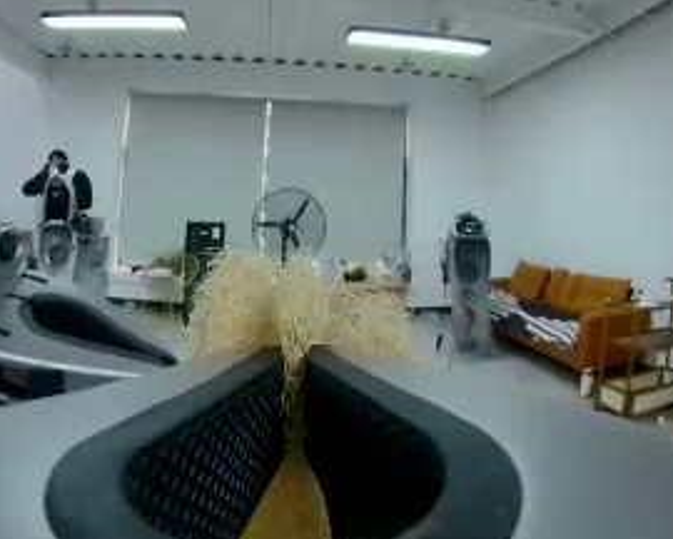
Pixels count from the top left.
### In this image, is pixel [562, 355] over 5 m away from the camera?
No

### Can you tell how far pixel [474, 305] is from the camera?
3.23 m

### depth from camera for pixel [68, 33]
2.69 m

### Compute the depth of pixel [549, 165] in camera coordinates.
3.35 m

